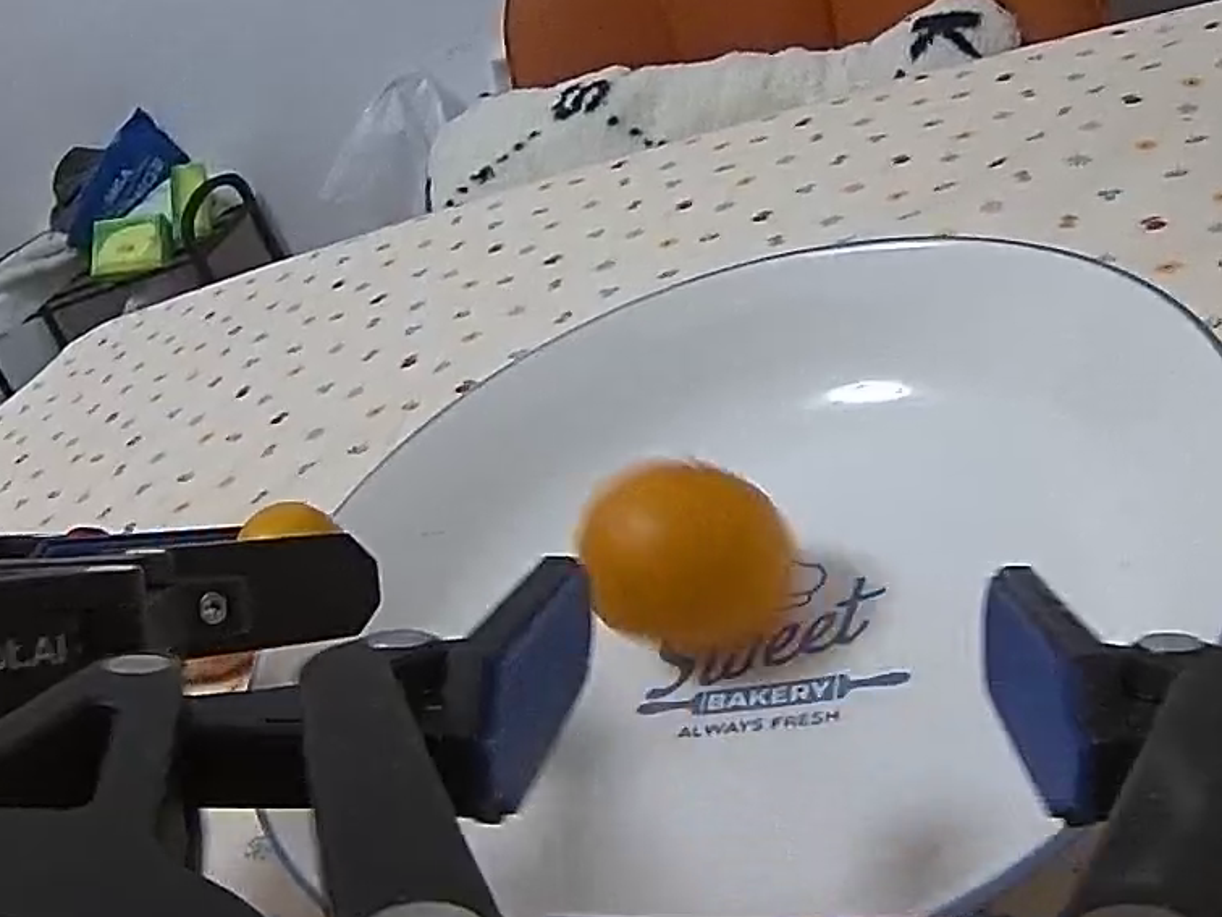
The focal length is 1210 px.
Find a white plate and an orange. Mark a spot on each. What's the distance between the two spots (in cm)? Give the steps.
White plate: pixel (949, 408), depth ~ 27.7 cm
Orange: pixel (687, 555), depth ~ 21.0 cm
Offset in the image plane ~ 5.9 cm
Depth offset = 27.7 - 21.0 = 6.7 cm
Distance = sqrt(offset in the image plane**2 + depth offset**2) = sqrt(5.9**2 + 6.7**2) = 8.9 cm
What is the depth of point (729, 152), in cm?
51.2
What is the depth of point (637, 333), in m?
0.311
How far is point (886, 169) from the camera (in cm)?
44.0
